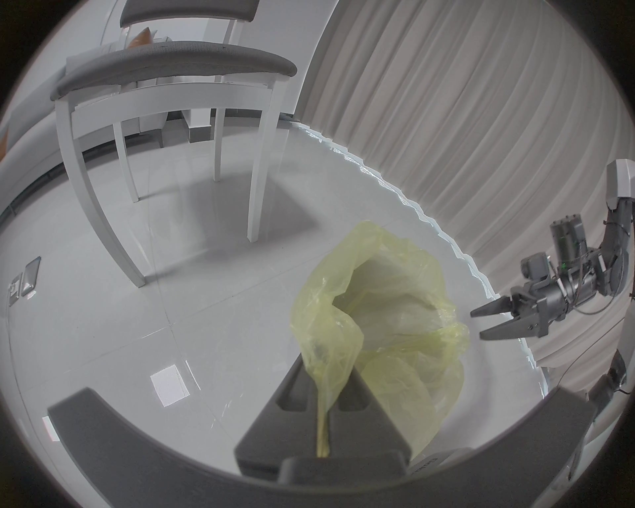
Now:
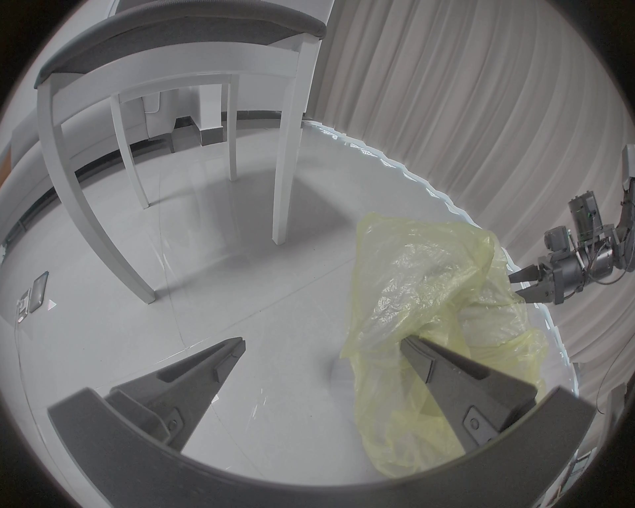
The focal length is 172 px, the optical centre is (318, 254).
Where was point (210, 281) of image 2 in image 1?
[192, 270]
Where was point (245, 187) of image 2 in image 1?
[227, 188]
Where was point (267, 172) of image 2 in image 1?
[248, 174]
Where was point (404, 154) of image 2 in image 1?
[380, 163]
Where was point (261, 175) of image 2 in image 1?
[242, 177]
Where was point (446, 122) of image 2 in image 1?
[424, 136]
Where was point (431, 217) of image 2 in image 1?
[398, 224]
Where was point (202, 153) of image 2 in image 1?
[190, 150]
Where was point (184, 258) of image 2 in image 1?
[170, 249]
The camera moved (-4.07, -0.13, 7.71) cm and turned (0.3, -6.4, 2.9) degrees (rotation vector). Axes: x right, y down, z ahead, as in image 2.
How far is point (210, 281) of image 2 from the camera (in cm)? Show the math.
Same point in image 1: (192, 270)
Lens distortion: too large to triangulate
Depth ≈ 33.0 cm
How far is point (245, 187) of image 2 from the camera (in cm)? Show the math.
Same point in image 1: (227, 188)
Lens distortion: too large to triangulate
Depth ≈ 57.1 cm
